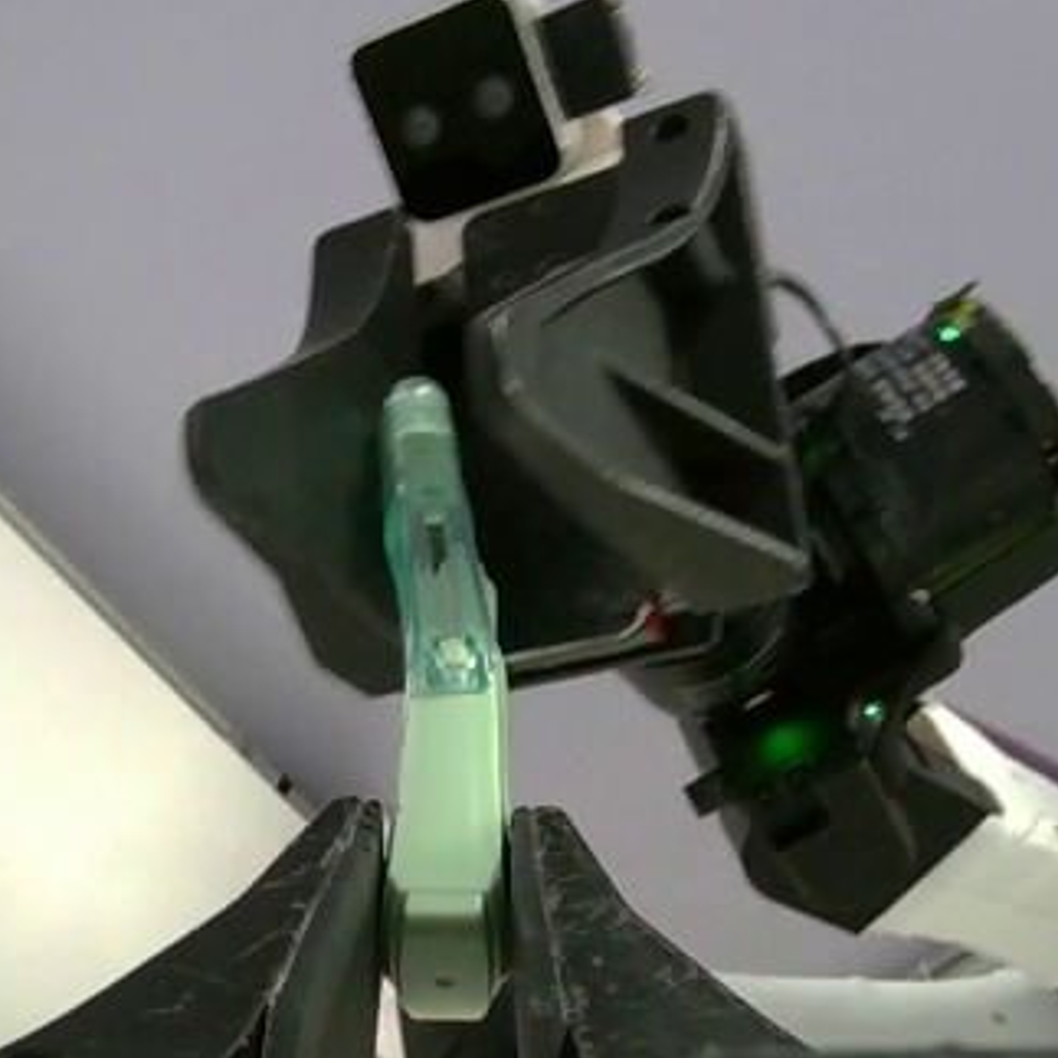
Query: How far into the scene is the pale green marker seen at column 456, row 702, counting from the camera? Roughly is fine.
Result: 16 cm.
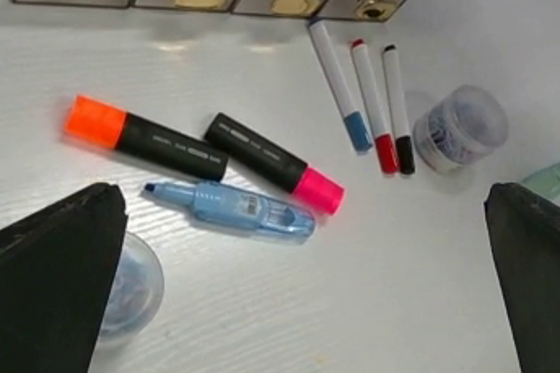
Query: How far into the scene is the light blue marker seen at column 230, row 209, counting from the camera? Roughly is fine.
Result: 41 cm.
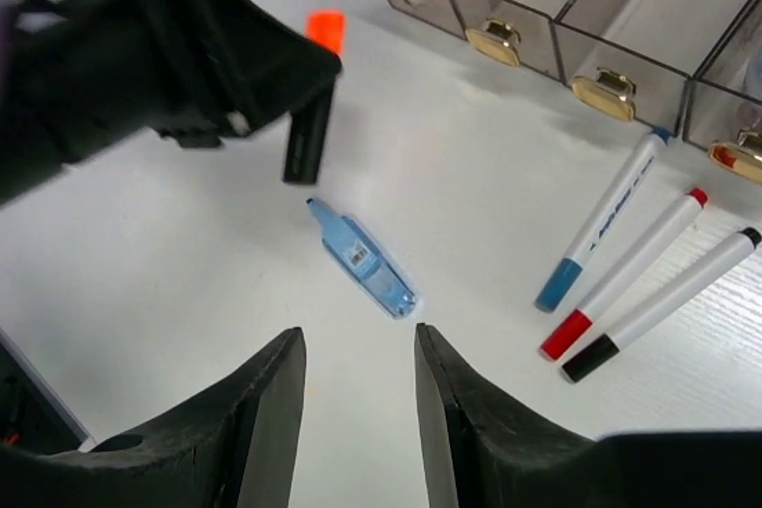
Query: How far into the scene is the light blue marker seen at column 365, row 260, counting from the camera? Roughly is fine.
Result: 37 cm.
